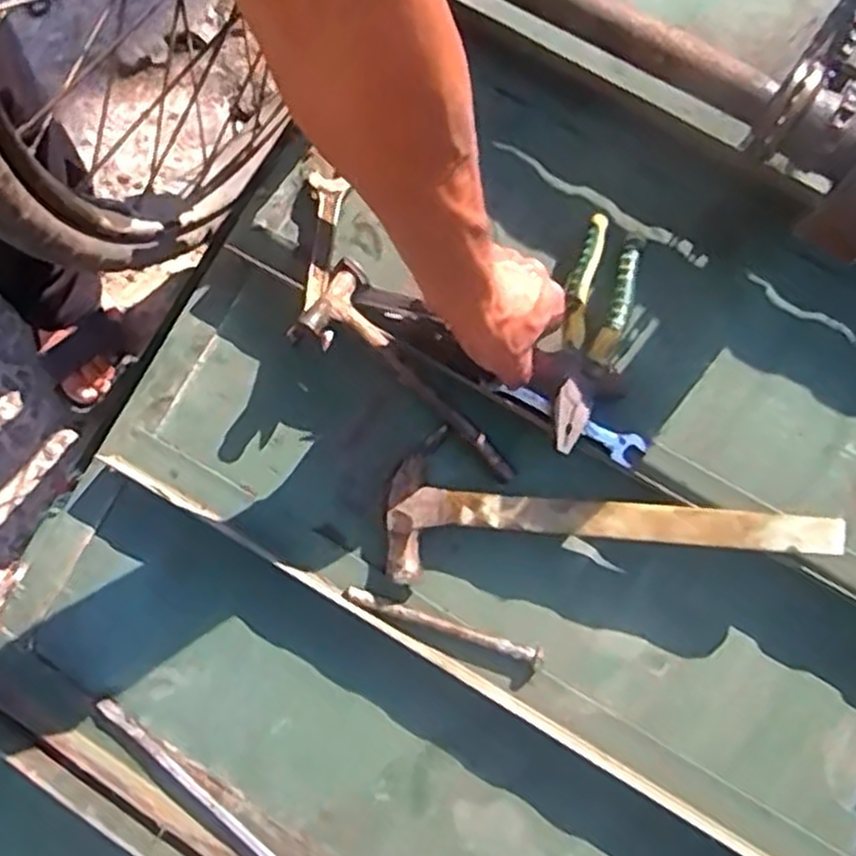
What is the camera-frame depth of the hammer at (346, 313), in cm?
63.1
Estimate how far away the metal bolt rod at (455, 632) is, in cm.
63.3
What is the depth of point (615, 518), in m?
0.592
